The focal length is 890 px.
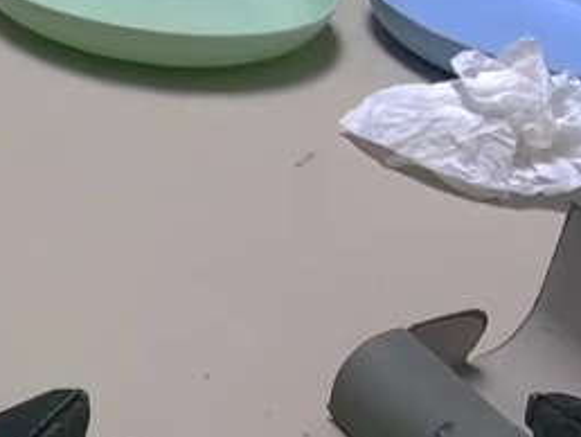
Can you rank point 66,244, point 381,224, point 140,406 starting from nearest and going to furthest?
point 140,406 → point 66,244 → point 381,224

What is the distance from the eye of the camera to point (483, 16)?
555 millimetres

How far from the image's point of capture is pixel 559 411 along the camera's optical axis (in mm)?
116

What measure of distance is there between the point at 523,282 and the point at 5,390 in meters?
0.19

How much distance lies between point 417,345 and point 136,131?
16.5cm

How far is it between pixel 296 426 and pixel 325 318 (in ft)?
0.17

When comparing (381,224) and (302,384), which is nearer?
(302,384)

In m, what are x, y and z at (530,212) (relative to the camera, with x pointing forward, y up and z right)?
(0.376, 0.002, 0.097)

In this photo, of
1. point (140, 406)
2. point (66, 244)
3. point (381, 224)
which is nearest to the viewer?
point (140, 406)

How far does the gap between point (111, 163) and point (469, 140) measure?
0.14m

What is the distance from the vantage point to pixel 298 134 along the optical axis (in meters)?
0.39

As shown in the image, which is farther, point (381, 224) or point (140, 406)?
point (381, 224)

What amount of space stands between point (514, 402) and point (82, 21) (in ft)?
0.80

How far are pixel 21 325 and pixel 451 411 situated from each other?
4.71 inches

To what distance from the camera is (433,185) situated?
375mm

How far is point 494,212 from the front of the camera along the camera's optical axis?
0.37 m

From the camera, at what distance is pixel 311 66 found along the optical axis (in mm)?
451

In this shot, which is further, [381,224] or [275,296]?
[381,224]

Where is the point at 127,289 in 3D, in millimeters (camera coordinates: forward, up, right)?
(271, -22, -50)

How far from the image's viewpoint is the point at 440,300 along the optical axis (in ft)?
1.00

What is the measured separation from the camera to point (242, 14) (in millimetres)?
484

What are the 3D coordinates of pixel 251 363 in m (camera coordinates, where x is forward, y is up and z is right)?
(0.256, -0.042, -0.011)

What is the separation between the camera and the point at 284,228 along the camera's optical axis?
32.1 centimetres
